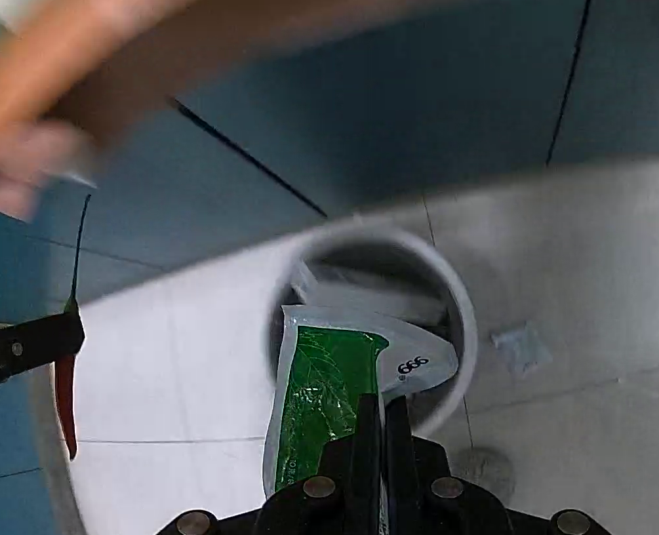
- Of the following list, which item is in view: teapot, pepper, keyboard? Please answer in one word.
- Pepper
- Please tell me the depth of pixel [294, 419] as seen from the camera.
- Approximately 0.129 m
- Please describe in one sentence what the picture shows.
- The picture shows a green and white packet at the tips of a black gripper above a round bin on a pale tiled floor, beside a blue panelled surface.
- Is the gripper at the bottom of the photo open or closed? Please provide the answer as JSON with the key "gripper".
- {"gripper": "closed"}
